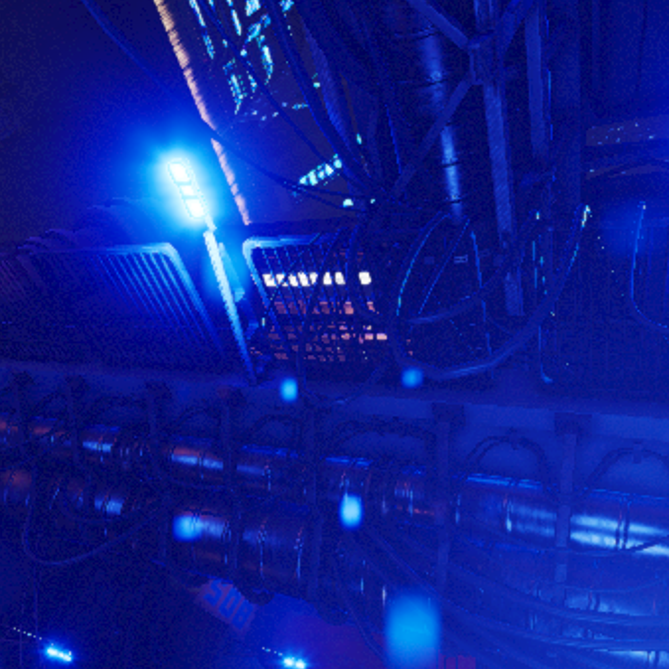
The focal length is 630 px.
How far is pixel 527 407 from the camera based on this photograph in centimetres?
764

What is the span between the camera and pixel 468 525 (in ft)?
26.6

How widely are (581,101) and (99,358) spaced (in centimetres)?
942

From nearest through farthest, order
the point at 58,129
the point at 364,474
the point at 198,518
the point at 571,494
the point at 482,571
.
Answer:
the point at 571,494 < the point at 482,571 < the point at 364,474 < the point at 198,518 < the point at 58,129

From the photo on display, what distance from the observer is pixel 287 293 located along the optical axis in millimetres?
48455

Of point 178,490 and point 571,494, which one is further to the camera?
point 178,490

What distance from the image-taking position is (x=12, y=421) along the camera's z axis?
12.6 metres

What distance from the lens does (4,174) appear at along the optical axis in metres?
82.2

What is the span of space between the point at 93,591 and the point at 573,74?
16750mm

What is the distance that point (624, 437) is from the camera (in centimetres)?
734

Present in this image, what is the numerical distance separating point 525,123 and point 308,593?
803 cm

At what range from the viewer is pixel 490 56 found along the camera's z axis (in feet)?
23.5

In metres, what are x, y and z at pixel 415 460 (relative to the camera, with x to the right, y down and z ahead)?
(1.20, 1.94, 9.24)

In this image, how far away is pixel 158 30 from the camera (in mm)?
87260

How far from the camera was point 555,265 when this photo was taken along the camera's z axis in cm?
671

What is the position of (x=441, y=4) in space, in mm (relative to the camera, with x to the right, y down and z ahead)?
(1114, -3377, 7461)

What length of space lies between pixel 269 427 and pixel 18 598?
927cm

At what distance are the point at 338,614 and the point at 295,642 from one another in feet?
65.2

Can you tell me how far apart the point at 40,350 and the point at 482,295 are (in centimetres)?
915

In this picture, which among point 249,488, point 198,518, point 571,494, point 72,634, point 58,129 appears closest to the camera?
point 571,494

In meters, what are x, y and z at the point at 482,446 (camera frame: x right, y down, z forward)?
(2.00, 1.59, 8.49)

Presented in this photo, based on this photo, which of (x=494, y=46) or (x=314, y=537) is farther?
(x=314, y=537)

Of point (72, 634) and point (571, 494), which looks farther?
point (72, 634)
